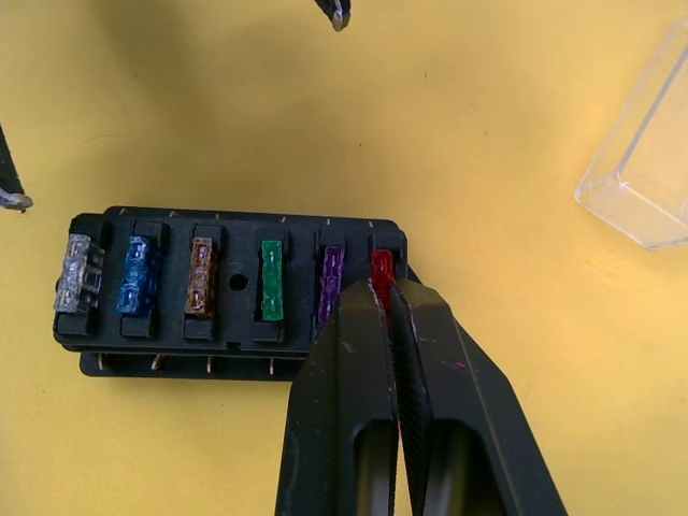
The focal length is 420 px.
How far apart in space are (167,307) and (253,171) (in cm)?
5.6

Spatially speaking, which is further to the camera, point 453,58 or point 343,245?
point 453,58

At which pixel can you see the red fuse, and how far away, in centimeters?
(381, 266), 10.4 centimeters

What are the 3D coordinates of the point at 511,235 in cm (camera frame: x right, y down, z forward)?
(5.8, -0.7, 14.8)

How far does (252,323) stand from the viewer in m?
0.111

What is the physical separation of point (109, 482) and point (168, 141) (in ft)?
0.353

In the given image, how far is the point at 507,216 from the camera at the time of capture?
149mm

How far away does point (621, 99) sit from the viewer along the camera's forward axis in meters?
0.160

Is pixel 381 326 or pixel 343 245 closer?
pixel 381 326

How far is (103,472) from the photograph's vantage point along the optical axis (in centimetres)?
12.4

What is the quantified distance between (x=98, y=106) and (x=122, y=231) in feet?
0.189

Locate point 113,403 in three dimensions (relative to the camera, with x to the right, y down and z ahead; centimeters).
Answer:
(-7.0, 4.4, 12.8)

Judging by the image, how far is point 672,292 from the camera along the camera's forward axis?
0.148m

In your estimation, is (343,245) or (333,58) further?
(333,58)

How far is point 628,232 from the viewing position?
0.150 meters

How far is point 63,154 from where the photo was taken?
5.52 inches

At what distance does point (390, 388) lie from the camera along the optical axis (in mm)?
61
